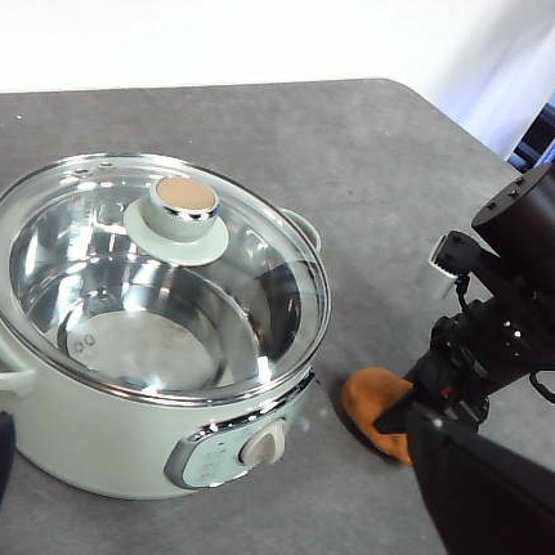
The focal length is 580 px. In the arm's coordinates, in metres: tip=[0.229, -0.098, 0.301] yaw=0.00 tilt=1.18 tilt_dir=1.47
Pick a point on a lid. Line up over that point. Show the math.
Lid: at (88, 276)
Spot straight below the gripper: below the image
Error right in the image ~ -0.053 m
Error up in the image ~ 0.293 m
Image right, in the arm's axes = (cos(yaw), sin(yaw)) = (cos(0.00), sin(0.00)) = (1.000, 0.000)
Image up, in the arm's axes = (-sin(yaw), cos(yaw)) = (0.000, 1.000)
Move = error right * image right + error up * image up = -0.053 * (1.000, 0.000) + 0.293 * (0.000, 1.000) = (-0.053, 0.293) m
Target = tip + move = (0.229, -0.098) + (-0.053, 0.293) = (0.176, 0.195) m
Length of the move = sqrt((-0.053)**2 + 0.293**2) = 0.298 m
Lined up before moving (within 0.02 m)? 0.298 >= 0.02, so no
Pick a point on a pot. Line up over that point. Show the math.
Pot: at (88, 432)
Spot straight below the gripper: below the image
Error right in the image ~ -0.030 m
Error up in the image ~ 0.124 m
Image right, in the arm's axes = (cos(yaw), sin(yaw)) = (cos(0.00), sin(0.00)) = (1.000, 0.000)
Image up, in the arm's axes = (-sin(yaw), cos(yaw)) = (0.000, 1.000)
Move = error right * image right + error up * image up = -0.030 * (1.000, 0.000) + 0.124 * (0.000, 1.000) = (-0.030, 0.124) m
Target = tip + move = (0.229, -0.098) + (-0.030, 0.124) = (0.199, 0.026) m
Length of the move = sqrt((-0.030)**2 + 0.124**2) = 0.128 m
Lined up before moving (within 0.02 m)? 0.128 >= 0.02, so no
